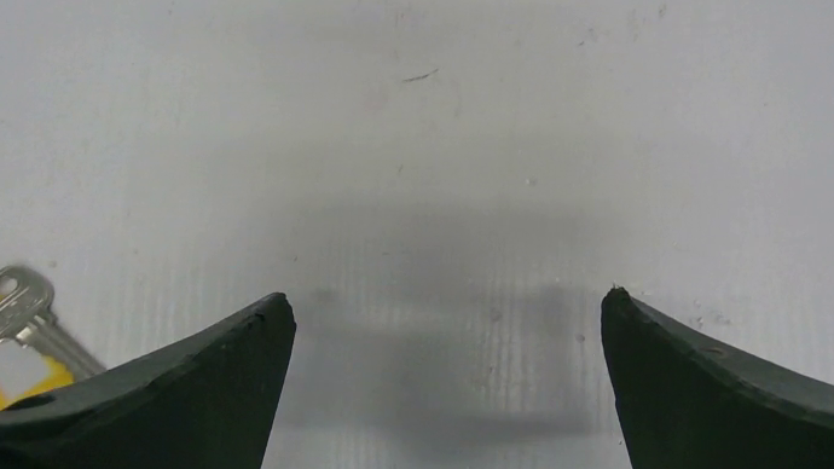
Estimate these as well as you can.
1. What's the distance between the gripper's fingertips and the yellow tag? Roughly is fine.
From the end effector fingertips to the yellow tag it is 6 inches.
